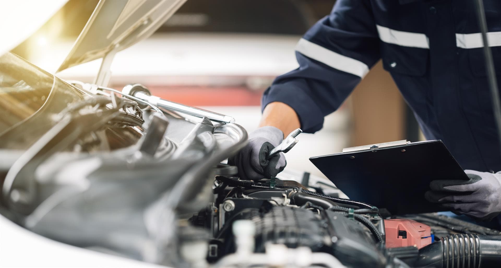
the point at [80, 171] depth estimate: 77.5 cm
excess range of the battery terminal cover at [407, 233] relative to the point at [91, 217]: 23.8 cm
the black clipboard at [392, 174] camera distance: 104.1 cm
